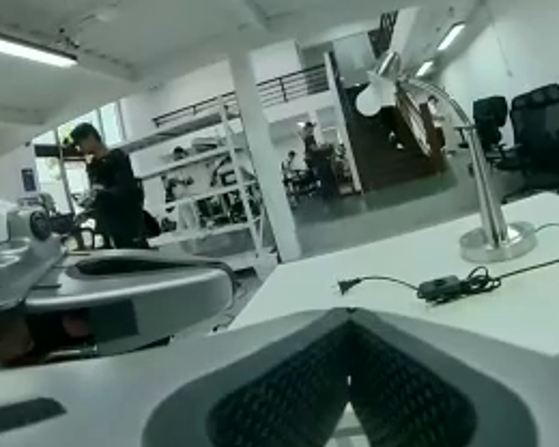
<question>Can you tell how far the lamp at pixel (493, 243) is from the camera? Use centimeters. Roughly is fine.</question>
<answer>That's 52 cm.</answer>
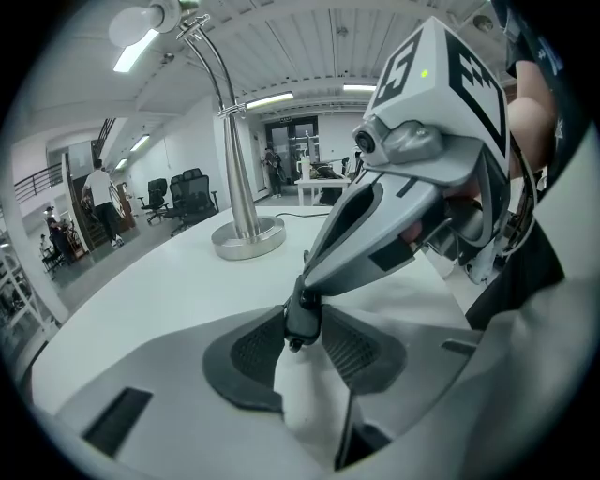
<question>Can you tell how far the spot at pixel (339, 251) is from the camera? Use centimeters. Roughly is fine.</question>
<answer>That's 10 cm.</answer>
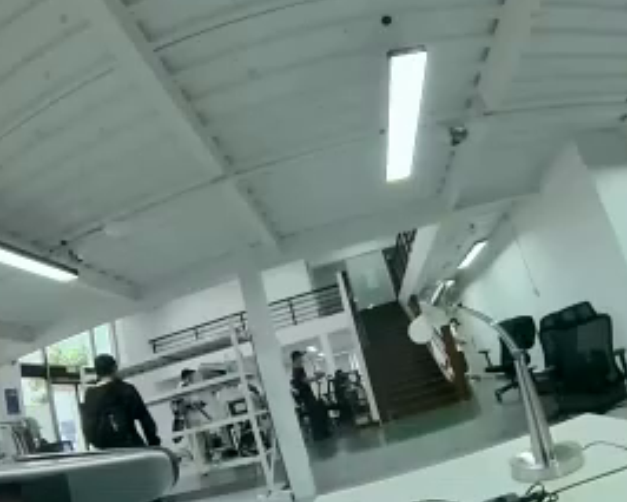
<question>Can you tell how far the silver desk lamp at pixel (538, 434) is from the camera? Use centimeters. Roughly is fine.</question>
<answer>That's 54 cm.</answer>
